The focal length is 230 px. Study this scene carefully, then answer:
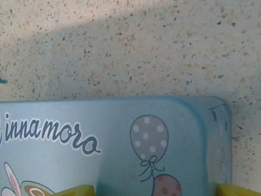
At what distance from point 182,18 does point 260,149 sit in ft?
0.310

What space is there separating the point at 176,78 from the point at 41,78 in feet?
0.447

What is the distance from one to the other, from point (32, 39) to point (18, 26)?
25 millimetres

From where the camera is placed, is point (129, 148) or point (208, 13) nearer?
point (129, 148)

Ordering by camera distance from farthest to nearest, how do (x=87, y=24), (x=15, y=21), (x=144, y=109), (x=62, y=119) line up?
(x=15, y=21), (x=87, y=24), (x=62, y=119), (x=144, y=109)

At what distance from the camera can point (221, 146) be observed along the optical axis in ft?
0.320

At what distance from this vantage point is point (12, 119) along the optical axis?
0.399ft

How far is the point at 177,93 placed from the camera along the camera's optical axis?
0.497ft

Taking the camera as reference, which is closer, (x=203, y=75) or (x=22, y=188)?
(x=22, y=188)

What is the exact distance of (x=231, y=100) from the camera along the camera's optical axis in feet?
0.438

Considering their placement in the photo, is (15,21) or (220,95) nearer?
(220,95)

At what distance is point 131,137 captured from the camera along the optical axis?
8.3cm

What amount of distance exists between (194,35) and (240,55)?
1.25 inches

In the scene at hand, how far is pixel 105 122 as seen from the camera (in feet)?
0.293

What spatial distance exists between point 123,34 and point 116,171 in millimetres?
114

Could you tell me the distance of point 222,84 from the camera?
13.6cm

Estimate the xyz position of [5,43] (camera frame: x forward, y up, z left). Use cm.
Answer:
(25.2, 5.6, 13.0)

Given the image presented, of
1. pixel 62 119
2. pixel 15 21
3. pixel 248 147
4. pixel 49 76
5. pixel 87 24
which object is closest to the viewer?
pixel 62 119

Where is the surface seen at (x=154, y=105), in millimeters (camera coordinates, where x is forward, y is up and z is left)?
(78, -2, -9)

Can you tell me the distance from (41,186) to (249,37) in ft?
0.452

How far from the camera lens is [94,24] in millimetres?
187

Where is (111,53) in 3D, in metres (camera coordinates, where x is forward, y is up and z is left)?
(0.180, 0.034, 0.014)

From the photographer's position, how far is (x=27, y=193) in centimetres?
11.9
